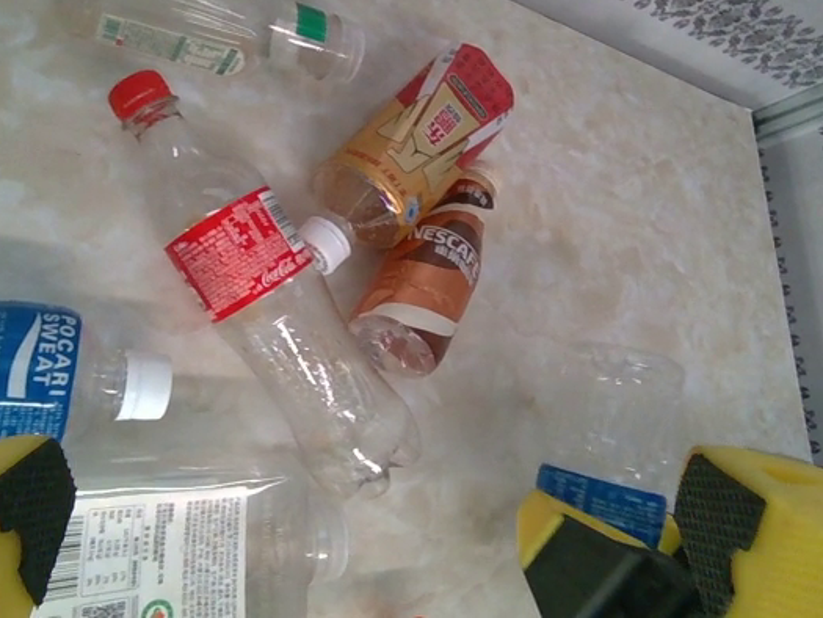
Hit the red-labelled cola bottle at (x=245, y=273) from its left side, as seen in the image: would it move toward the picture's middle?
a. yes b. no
a. yes
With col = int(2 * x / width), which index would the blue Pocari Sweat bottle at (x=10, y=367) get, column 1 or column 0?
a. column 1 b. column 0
b. column 0
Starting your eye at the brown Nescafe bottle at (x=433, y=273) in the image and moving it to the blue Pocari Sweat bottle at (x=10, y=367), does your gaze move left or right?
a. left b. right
a. left
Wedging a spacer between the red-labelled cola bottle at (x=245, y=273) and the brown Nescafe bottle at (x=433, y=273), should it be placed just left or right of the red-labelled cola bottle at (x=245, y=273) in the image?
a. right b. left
a. right
